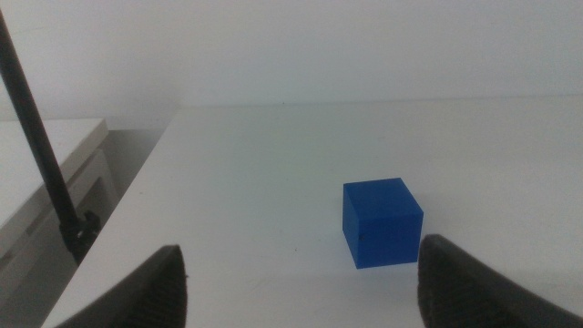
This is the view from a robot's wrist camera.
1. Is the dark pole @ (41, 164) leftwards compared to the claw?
yes
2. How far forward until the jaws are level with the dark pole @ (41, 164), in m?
0.315
